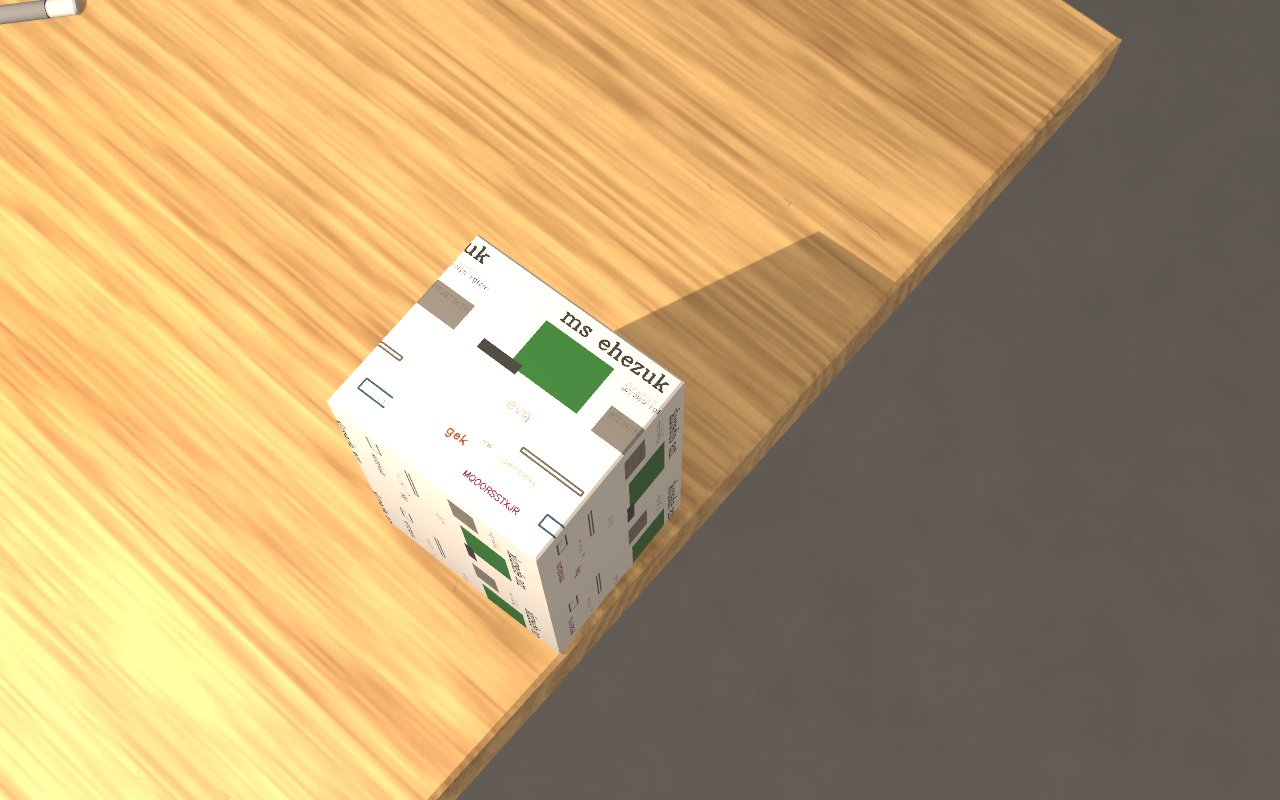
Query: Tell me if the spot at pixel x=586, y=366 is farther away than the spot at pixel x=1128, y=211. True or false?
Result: False.
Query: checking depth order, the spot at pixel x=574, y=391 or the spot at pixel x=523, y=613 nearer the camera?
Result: The spot at pixel x=574, y=391.
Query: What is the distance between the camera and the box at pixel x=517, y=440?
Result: About 18.1 inches.
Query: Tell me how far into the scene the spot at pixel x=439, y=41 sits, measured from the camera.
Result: About 25.4 inches.
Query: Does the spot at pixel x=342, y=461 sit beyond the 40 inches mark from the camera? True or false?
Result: False.
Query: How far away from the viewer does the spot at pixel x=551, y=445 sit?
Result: About 18.1 inches.
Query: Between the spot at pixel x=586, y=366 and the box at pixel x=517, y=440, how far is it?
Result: About 1.2 inches.
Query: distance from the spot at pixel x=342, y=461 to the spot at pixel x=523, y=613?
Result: About 3.7 inches.
